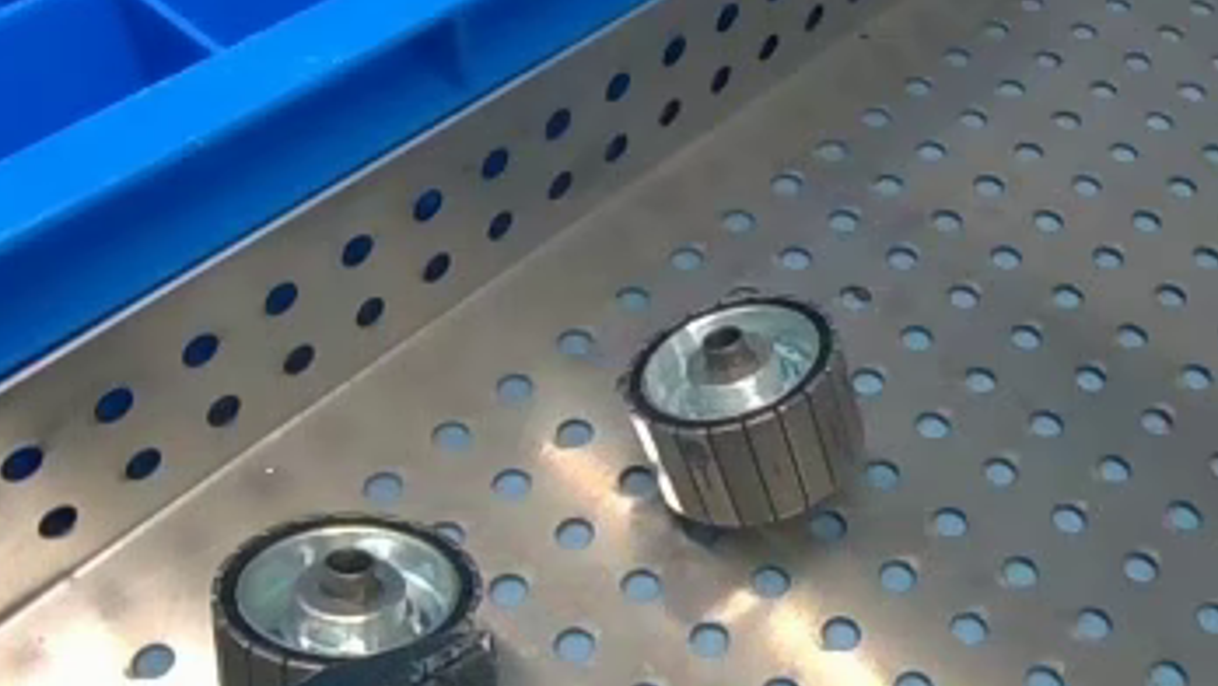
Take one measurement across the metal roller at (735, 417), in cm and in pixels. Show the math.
Physical size ≈ 3.8 cm
Opposite edges: (650, 452), (848, 373)
Size in pixels = √((848 - 650)² + (452 - 373)²) = 213 px
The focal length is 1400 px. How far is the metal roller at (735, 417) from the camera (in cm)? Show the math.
Depth = focal length × physical size / size in pixels = 1400 × 3.8 / 213 = 25.0 cm
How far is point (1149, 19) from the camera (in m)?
0.368
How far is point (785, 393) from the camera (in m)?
0.239
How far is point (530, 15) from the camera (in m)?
0.259
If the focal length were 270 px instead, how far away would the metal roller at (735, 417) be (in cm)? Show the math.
Depth = focal length × physical size / size in pixels = 270 × 3.8 / 213 = 4.8 cm
